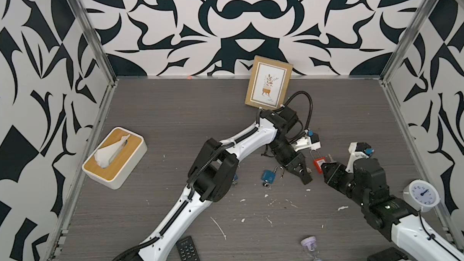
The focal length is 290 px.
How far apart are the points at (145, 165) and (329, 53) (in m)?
0.845
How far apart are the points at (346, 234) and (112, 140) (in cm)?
79.1
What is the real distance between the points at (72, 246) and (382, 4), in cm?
127.2
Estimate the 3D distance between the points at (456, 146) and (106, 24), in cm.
125.4
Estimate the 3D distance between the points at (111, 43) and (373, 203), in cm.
105.9
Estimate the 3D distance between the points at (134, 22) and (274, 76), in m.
0.557
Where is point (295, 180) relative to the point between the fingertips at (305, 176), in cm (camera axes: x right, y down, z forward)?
-3.0, 1.0, 0.0
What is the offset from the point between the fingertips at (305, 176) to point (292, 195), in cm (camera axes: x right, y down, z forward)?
-4.5, 5.4, -2.2
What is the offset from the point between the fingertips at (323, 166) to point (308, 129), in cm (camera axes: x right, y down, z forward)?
-3.0, -10.7, 5.8
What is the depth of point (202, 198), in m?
0.668
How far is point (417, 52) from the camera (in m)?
1.089
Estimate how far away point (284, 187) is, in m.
0.935
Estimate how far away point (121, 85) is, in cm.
123.8
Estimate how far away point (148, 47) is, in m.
1.171
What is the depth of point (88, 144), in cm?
109.3
